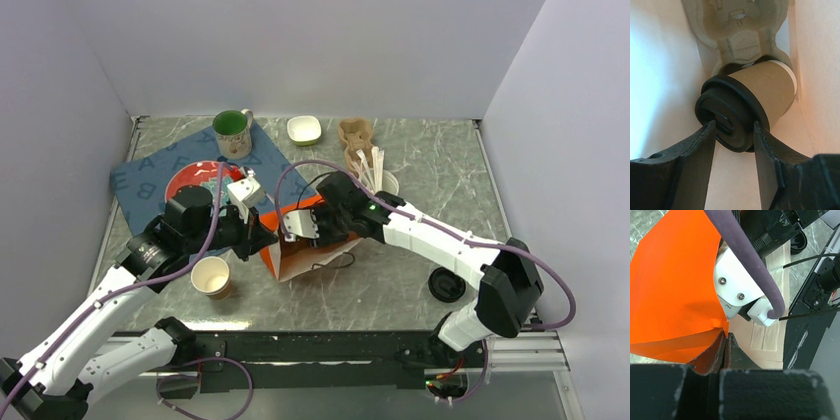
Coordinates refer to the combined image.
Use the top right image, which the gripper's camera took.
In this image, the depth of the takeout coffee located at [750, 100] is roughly 158 millimetres.
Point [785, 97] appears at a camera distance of 198 millimetres.
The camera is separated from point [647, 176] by 48 millimetres.
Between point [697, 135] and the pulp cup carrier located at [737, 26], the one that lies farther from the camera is the pulp cup carrier located at [737, 26].
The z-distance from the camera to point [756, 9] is 202 millimetres.
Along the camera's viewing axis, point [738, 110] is 157 millimetres out.
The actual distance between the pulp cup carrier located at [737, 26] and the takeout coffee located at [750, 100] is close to 104 millimetres.
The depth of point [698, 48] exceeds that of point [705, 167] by 109 millimetres.
